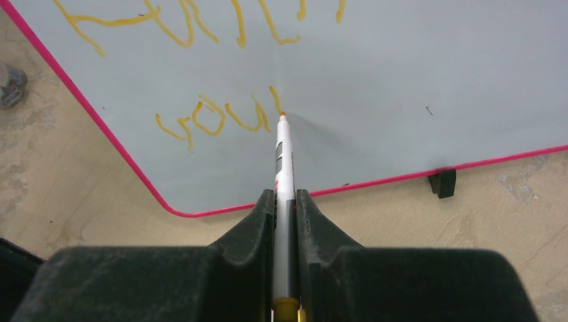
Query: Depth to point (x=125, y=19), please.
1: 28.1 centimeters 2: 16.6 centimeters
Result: 2
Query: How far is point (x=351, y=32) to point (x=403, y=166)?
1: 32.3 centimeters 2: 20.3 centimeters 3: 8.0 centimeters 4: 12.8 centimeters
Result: 4
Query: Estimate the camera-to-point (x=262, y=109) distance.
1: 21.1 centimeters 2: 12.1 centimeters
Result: 1
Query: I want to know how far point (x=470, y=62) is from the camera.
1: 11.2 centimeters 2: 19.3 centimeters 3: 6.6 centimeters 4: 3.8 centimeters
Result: 2
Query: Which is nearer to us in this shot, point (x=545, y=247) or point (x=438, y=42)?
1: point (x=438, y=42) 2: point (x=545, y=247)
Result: 1
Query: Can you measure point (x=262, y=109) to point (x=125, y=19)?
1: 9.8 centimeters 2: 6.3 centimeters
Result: 1
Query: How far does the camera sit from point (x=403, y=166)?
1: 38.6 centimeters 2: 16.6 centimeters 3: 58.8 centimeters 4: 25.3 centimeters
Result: 4
